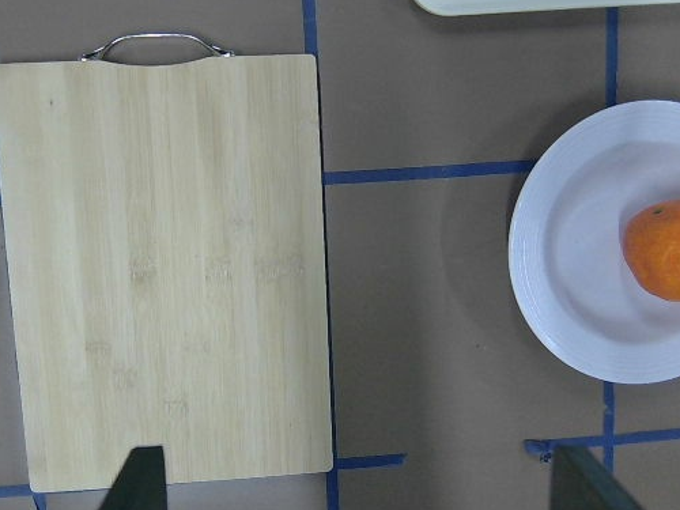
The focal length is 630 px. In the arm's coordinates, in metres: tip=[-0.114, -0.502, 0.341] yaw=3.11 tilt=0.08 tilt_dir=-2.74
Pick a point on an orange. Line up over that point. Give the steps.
Orange: at (679, 252)
Where the gripper would land: (290, 275)
Gap right in the image ≈ 0.286 m
Gap up in the image ≈ 0.016 m
Image right, in the arm's axes = (cos(yaw), sin(yaw)) = (cos(3.11), sin(3.11)) = (-1.000, 0.032)
Image up, in the arm's axes = (-sin(yaw), cos(yaw)) = (-0.032, -1.000)
Move = gap right · image right + gap up · image up = 0.286 · (-1.000, 0.032) + 0.016 · (-0.032, -1.000) = (-0.287, -0.007) m
Target = tip + move = (-0.114, -0.502) + (-0.287, -0.007) = (-0.401, -0.509) m
Length of the move = √((-0.287)² + (-0.007)²) = 0.287 m
Lined up before the move (within 0.02 m)? 0.287 ≥ 0.02, so no
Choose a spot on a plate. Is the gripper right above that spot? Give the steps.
Plate: at (637, 154)
Where the gripper would land: (290, 275)
Gap right in the image ≈ 0.276 m
Gap up in the image ≈ 0.090 m
Image right, in the arm's axes = (cos(yaw), sin(yaw)) = (cos(3.11), sin(3.11)) = (-1.000, 0.032)
Image up, in the arm's axes = (-sin(yaw), cos(yaw)) = (-0.032, -1.000)
Move = gap right · image right + gap up · image up = 0.276 · (-1.000, 0.032) + 0.090 · (-0.032, -1.000) = (-0.279, -0.081) m
Target = tip + move = (-0.114, -0.502) + (-0.279, -0.081) = (-0.393, -0.583) m
Length of the move = √((-0.279)² + (-0.081)²) = 0.291 m
Lined up (within 0.02 m)? 0.291 ≥ 0.02, so no
